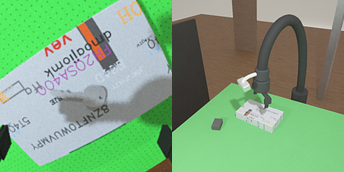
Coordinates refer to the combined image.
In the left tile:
Q1. Note to self: check how much farther the spot at pixel (134, 124) is from the camera than the spot at pixel (102, 90). In centimeters, please. Just the number.
A1. 6.6

Q2. What depth does the camera see the spot at pixel (46, 118) at (centimeters)? Just the number.
A2. 17.6

Q3. Would the box at pixel (75, 65) be more than 40 centimeters from the camera in this shot? (yes/no)
A3. No

Q4. So how far is the box at pixel (75, 65) from the key at pixel (86, 96) (centimeters)? Just the number.
A4. 3.1

Q5. how far away is the spot at pixel (46, 118) from the spot at pixel (34, 8)
In centimeters, please. Just the number.
A5. 11.9

